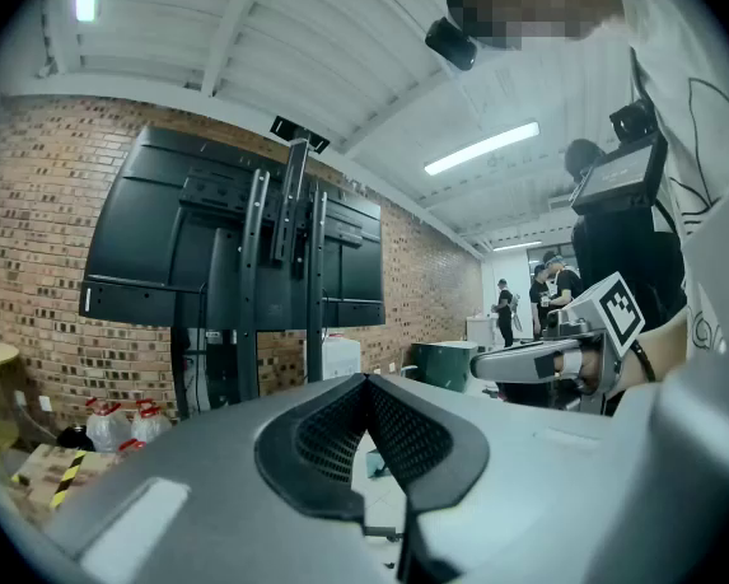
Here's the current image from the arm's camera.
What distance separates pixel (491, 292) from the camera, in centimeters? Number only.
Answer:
447.0
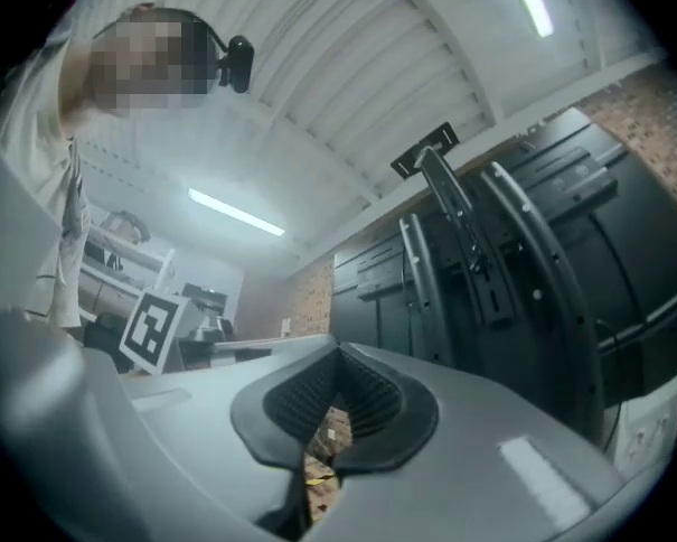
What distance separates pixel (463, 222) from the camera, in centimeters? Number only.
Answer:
29.4
